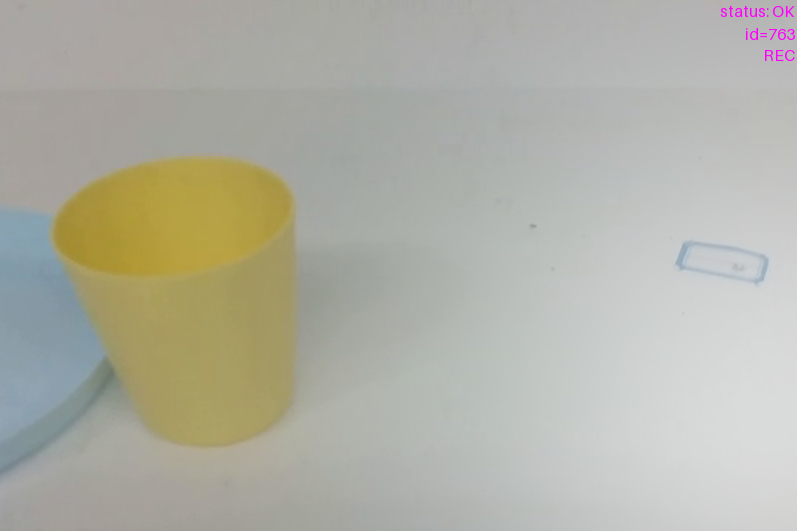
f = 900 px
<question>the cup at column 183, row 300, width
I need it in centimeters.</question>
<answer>6.6 cm</answer>
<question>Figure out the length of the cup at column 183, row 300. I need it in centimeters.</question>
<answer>10.1 cm</answer>
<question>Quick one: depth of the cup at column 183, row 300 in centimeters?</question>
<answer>26.9 cm</answer>
